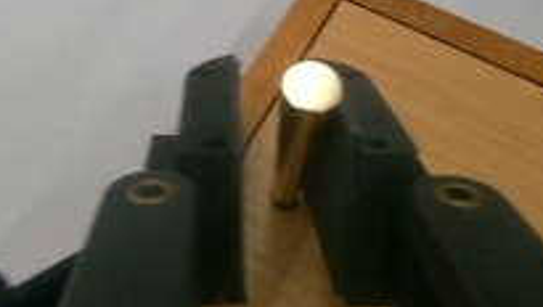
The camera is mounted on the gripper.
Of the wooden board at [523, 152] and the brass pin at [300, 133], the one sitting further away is the wooden board.
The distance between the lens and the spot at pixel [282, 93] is 8 centimetres.
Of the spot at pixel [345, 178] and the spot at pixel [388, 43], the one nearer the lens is the spot at pixel [345, 178].
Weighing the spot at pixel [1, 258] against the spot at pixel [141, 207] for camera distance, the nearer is the spot at pixel [141, 207].
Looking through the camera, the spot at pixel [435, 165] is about 12 centimetres away.
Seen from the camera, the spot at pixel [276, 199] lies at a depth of 10 centimetres.
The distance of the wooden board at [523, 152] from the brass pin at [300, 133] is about 6 centimetres.
